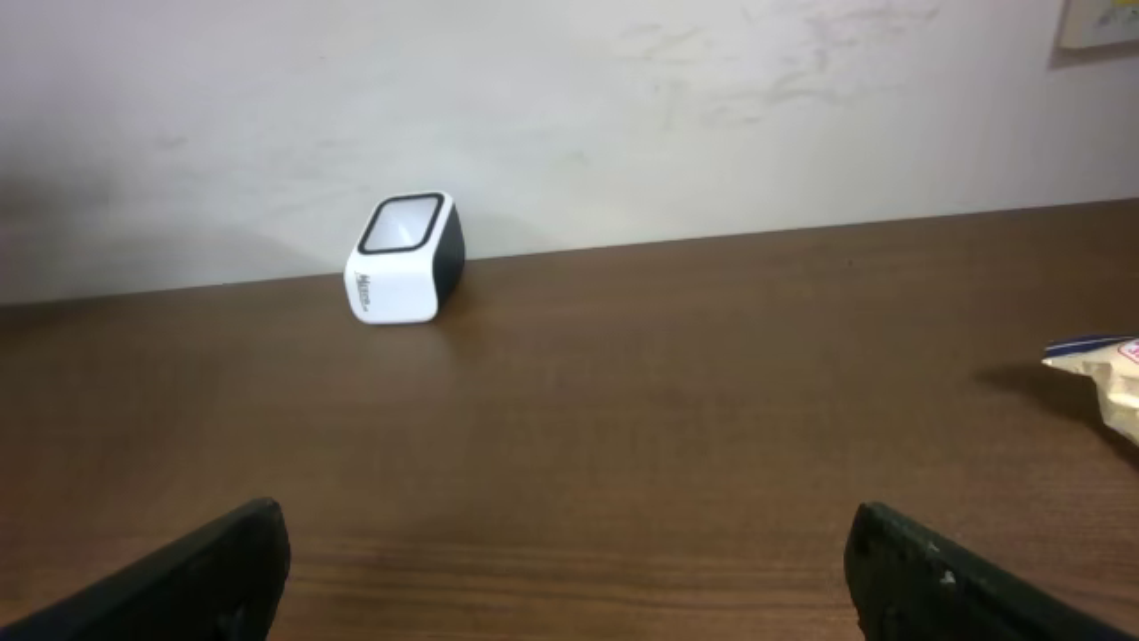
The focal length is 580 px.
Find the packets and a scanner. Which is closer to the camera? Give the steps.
Packets: pixel (1104, 367), depth ≈ 30.1 cm
Scanner: pixel (406, 260), depth ≈ 51.5 cm
Compare the depths: 30.1 < 51.5
Closer to the camera: packets
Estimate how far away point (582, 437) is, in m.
0.368
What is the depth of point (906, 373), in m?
0.373
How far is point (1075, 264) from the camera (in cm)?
45.6
